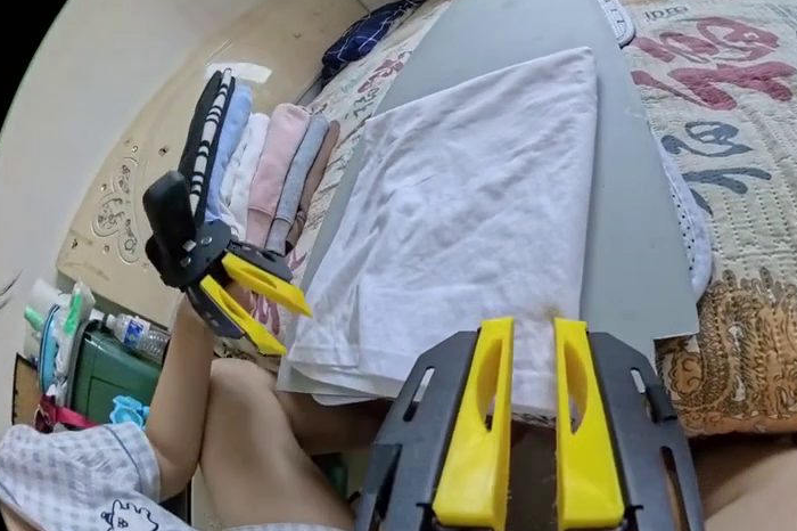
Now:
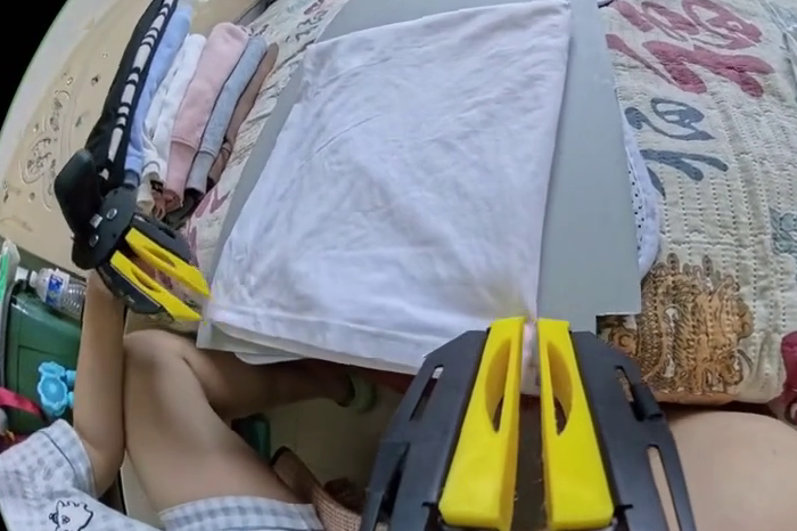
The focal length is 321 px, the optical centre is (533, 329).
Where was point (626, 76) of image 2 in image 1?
[658, 108]
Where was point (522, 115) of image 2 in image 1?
[561, 156]
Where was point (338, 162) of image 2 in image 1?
[400, 218]
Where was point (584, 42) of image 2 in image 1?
[611, 82]
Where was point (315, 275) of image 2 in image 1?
[381, 320]
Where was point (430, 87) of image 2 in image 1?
[477, 143]
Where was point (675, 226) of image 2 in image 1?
[727, 242]
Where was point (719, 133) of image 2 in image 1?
[756, 144]
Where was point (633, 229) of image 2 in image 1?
[683, 251]
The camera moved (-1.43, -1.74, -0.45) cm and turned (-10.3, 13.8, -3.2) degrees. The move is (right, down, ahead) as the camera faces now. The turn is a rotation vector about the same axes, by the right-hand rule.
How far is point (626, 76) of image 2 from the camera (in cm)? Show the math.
Same point in image 1: (658, 108)
Lens distortion: too large to triangulate
Depth ≈ 25.3 cm
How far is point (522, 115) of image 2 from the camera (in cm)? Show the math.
Same point in image 1: (561, 156)
Lens distortion: too large to triangulate
Depth ≈ 21.2 cm
